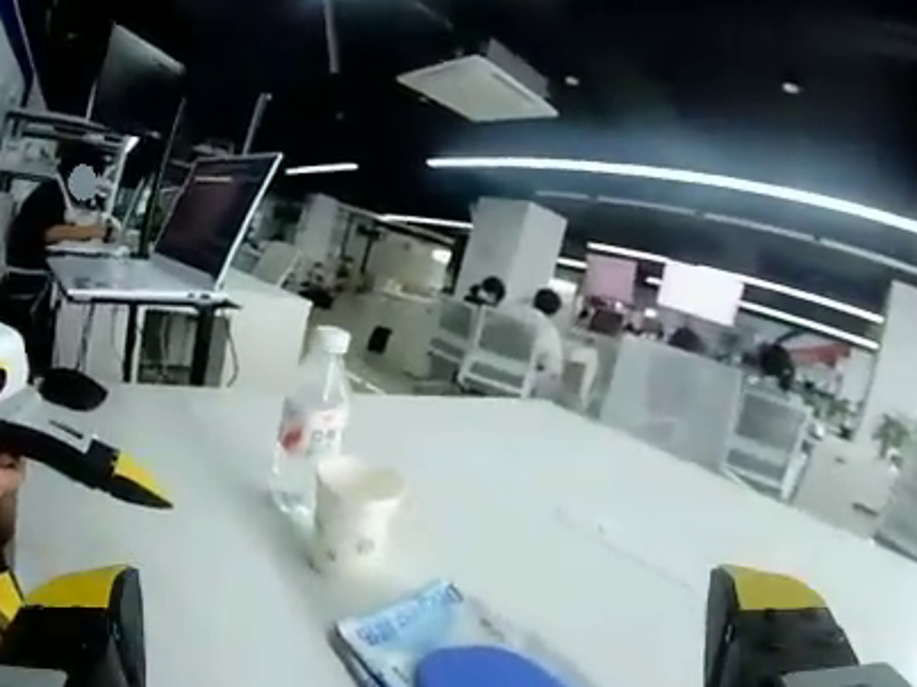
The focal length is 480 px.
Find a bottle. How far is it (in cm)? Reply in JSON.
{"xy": [317, 403], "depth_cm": 40.4}
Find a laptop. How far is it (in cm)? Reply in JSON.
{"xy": [205, 226], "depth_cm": 76.6}
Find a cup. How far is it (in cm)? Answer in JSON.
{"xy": [358, 494], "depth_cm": 33.0}
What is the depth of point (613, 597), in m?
0.399
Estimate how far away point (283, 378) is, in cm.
220.5
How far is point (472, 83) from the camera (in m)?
3.151
